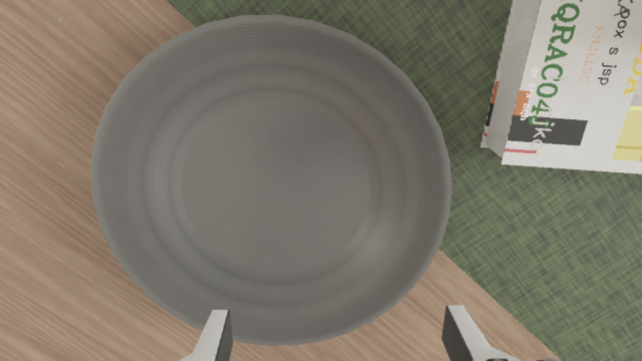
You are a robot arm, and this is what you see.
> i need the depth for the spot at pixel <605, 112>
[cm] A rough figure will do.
About 19 cm.
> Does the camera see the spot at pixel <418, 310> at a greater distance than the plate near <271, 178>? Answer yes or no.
Yes.
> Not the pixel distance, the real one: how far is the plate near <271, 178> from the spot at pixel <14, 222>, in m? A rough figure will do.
Looks like 0.15 m.
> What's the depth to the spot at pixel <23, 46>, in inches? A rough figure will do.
About 8 in.
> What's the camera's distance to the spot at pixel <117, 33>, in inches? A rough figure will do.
Approximately 8 in.
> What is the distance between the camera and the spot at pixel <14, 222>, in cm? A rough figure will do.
That's 24 cm.
